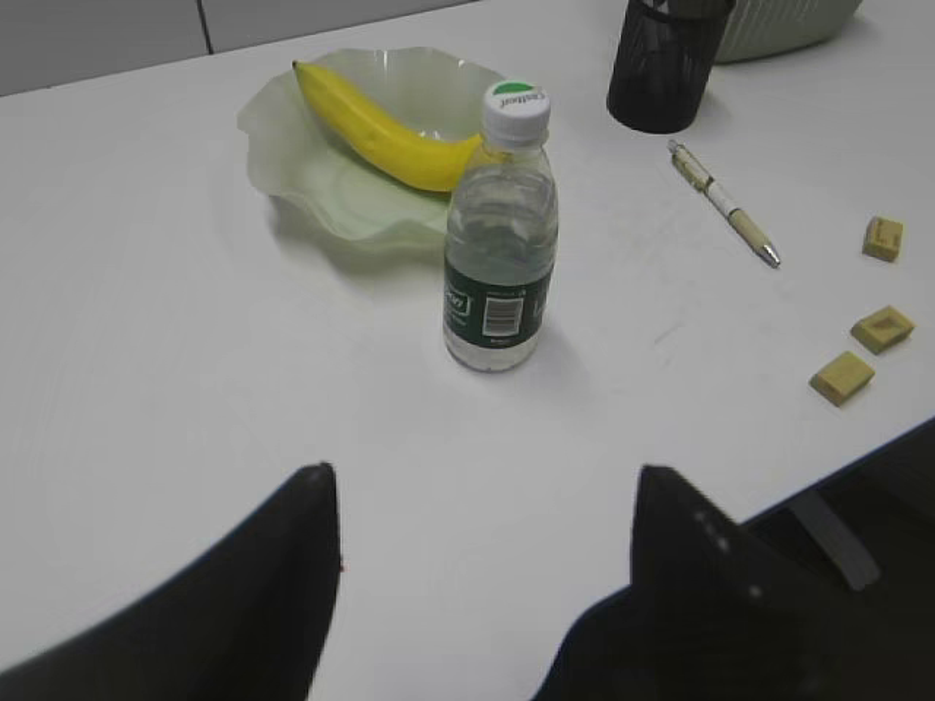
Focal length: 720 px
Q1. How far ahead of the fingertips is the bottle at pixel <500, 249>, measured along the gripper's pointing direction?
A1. 0.250 metres

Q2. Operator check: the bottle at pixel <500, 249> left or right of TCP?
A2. Right

